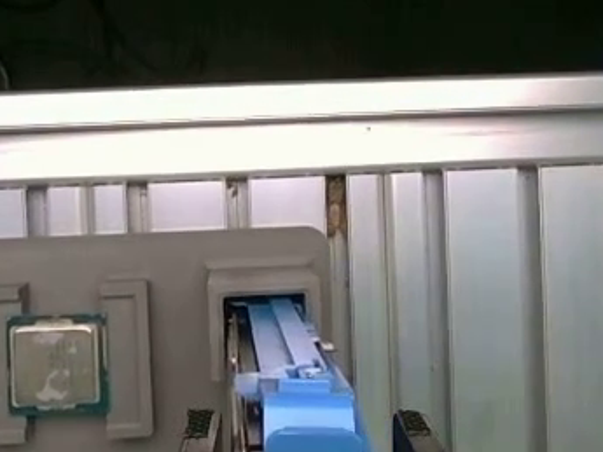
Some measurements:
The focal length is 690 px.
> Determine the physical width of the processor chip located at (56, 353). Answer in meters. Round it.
0.03 m
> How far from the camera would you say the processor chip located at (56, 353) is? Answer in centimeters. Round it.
25 cm
